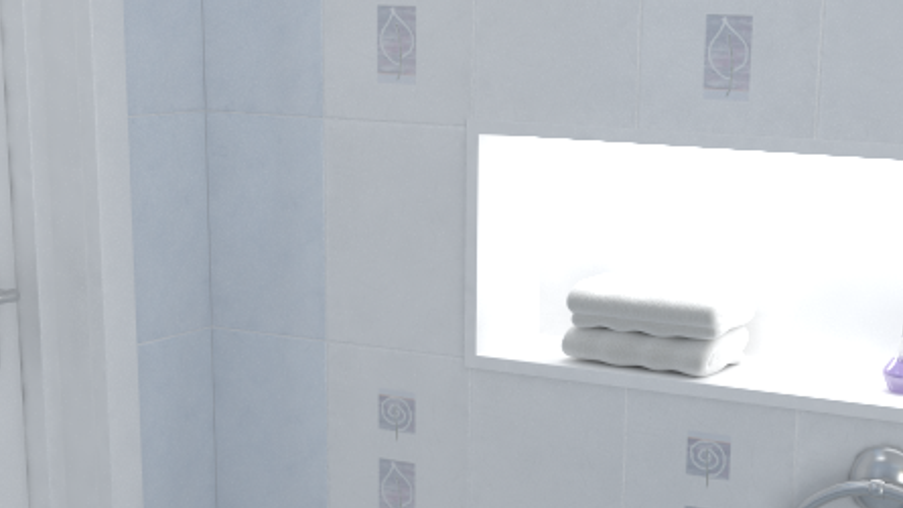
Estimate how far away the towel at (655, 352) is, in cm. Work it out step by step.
Endpoints: (564, 352), (745, 351)
True size ≈ 26.1 cm
Size in pixels = √((745 - 564)² + (352 - 351)²) = 181 px
Focal length ≈ 1800 px
Distance from the camera = focal length × true size / size in pixels = 1800 × 26.1 / 181 = 259.6 cm
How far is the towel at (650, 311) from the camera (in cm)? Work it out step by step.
Endpoints: (567, 297), (754, 312)
True size ≈ 26.9 cm
Size in pixels = √((754 - 567)² + (312 - 297)²) = 188 px
Distance from the camera = focal length × true size / size in pixels = 1800 × 26.9 / 188 = 257.6 cm
